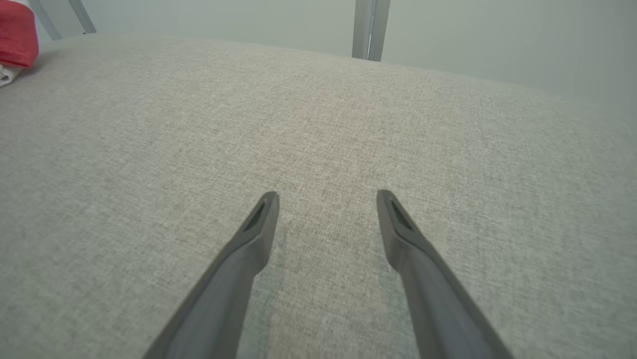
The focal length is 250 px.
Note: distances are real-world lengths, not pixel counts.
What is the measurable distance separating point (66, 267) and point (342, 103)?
191 mm

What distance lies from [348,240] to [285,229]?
30mm

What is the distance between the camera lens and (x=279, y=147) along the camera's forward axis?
0.521 feet

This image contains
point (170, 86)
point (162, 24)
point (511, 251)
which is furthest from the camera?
point (162, 24)

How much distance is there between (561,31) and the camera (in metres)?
0.425

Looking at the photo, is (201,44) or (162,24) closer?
(201,44)

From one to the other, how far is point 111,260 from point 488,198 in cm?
18.9

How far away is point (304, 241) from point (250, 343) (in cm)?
4.4

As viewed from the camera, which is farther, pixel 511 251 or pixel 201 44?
pixel 201 44

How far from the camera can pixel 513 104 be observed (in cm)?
20.8

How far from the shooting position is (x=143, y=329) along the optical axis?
9.2cm

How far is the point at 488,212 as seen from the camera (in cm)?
12.5

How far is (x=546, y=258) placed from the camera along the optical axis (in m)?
0.108

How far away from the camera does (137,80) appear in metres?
0.234

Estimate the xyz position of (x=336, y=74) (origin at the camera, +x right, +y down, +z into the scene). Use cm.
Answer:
(1.8, -10.4, 24.7)

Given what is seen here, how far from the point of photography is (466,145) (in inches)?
6.39

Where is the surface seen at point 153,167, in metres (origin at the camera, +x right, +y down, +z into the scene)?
(-0.100, -0.006, 0.148)
